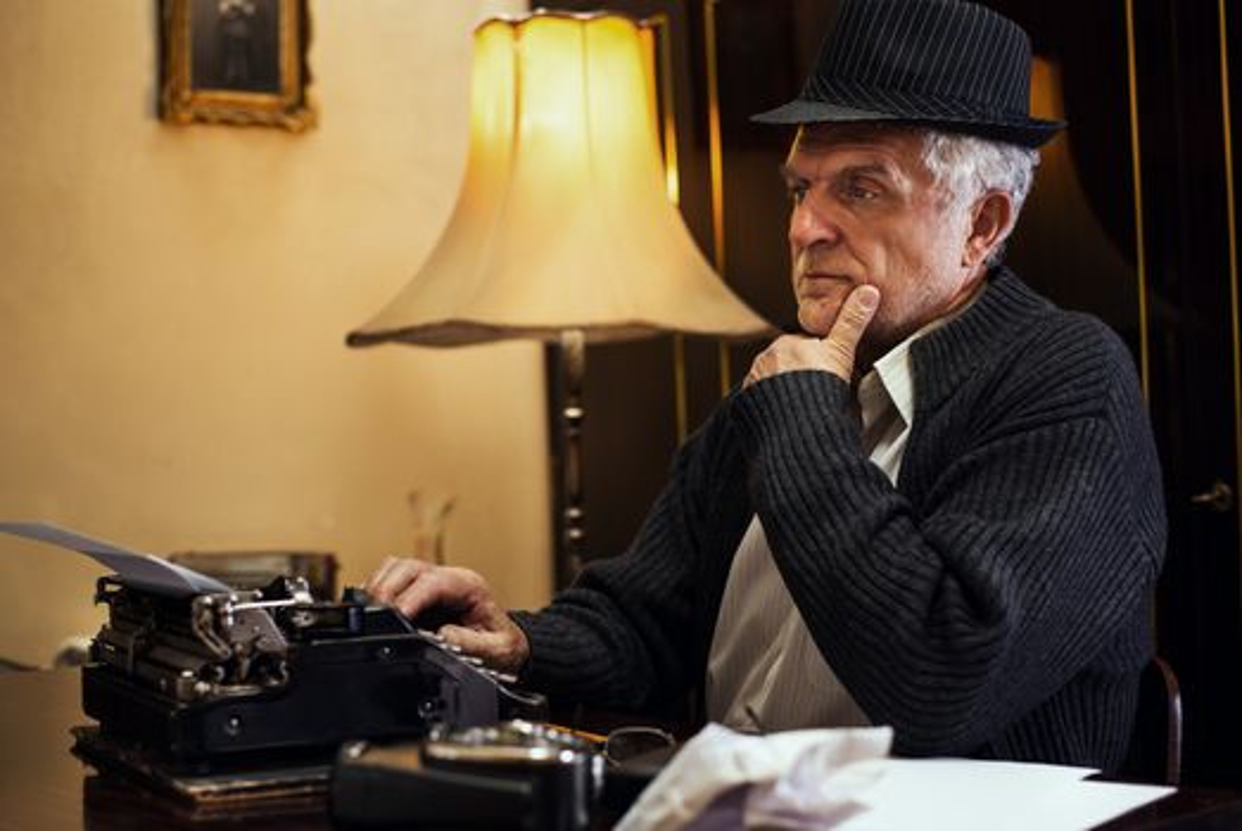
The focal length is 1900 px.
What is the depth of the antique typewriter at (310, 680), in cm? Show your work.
Edge pixels: (81, 694), (540, 703)
True span ≈ 37.7 cm
Apparent span = √((540 − 81)² + (703 − 694)²) = 459 px
Depth = focal length × true span / apparent span = 1900 × 37.7 / 459 = 156.1 cm
